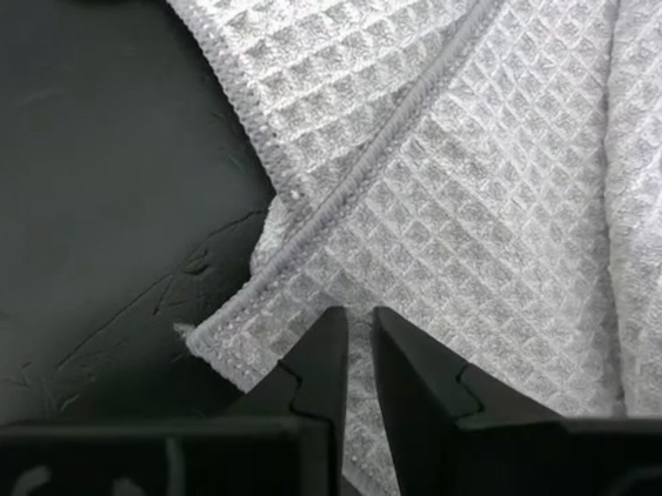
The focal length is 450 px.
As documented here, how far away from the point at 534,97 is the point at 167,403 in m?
0.14

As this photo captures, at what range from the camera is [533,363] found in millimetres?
136

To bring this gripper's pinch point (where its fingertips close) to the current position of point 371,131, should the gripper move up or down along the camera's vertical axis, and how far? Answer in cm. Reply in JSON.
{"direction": "up", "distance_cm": 5.1}

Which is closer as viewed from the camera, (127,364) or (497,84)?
(127,364)

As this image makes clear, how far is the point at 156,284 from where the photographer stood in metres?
0.11

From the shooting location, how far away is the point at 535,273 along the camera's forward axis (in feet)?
0.44

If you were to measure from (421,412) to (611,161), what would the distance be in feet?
0.39

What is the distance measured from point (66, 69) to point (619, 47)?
16.5 cm

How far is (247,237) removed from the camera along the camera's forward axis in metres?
0.11

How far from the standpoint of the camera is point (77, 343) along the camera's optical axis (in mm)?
105

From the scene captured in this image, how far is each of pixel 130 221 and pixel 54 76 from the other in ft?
0.13

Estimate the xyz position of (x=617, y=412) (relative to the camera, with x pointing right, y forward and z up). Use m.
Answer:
(0.094, 0.147, -0.054)

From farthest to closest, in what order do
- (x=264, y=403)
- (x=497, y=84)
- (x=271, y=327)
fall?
(x=497, y=84)
(x=271, y=327)
(x=264, y=403)

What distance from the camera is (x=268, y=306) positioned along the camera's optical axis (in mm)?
106

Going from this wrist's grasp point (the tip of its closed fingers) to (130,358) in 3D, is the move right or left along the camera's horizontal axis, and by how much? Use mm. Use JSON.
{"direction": "left", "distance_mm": 57}

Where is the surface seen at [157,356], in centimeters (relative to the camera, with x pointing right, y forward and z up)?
(-4.3, 10.9, -2.7)

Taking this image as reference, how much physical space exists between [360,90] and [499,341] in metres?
0.08

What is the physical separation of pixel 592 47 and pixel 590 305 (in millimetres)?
84

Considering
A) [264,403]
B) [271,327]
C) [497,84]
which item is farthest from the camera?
[497,84]

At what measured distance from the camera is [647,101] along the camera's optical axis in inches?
5.62

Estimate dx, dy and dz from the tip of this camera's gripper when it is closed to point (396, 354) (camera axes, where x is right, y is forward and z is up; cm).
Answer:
(0.4, -2.8, 0.0)

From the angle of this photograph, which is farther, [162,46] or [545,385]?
[545,385]

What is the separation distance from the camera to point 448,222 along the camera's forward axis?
0.12 m

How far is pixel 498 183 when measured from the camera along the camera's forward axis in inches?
5.11

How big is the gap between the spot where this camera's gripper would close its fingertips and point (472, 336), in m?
0.04

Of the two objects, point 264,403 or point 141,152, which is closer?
point 264,403

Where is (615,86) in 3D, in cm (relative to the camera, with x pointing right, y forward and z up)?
(9.2, 14.5, 5.2)
